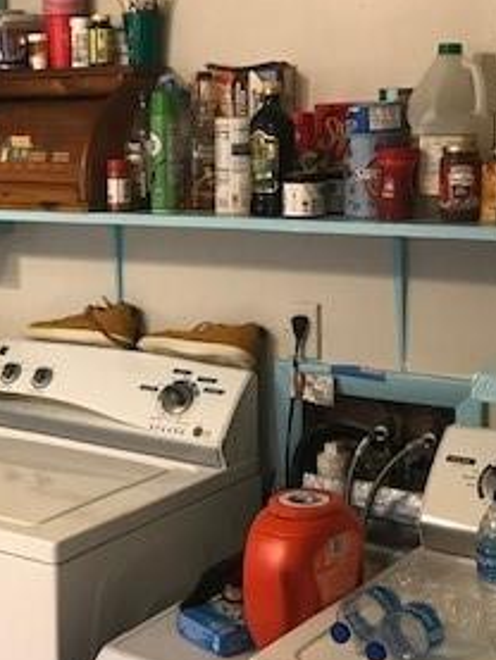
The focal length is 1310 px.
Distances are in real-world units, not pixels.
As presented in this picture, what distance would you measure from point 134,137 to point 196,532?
0.81 metres

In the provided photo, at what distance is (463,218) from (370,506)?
0.60 m

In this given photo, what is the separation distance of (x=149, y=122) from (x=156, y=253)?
322 millimetres

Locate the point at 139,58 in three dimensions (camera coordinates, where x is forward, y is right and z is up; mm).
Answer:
(2658, -222, 556)

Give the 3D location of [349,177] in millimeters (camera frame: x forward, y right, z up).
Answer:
(2307, 175, 267)

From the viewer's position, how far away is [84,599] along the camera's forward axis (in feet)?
7.15

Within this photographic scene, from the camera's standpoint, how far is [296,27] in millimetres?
2538

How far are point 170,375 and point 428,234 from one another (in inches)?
27.0

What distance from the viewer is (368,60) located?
8.10ft

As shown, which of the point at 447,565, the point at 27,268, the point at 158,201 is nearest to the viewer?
the point at 447,565

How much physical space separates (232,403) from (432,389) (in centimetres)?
38

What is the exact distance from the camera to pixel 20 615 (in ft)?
7.04

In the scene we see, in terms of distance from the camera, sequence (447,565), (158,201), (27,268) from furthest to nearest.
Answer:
(27,268) → (158,201) → (447,565)

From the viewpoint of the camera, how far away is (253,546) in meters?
1.99

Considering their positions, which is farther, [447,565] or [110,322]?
[110,322]

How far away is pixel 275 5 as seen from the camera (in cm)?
256

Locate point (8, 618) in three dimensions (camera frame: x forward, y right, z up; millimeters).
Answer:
(2162, -400, -482)

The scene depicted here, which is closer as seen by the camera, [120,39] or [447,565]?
[447,565]

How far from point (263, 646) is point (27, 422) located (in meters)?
0.95

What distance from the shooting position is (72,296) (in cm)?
294

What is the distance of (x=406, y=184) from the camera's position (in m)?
2.24

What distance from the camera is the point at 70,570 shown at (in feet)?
7.02

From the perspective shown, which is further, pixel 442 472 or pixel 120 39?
pixel 120 39
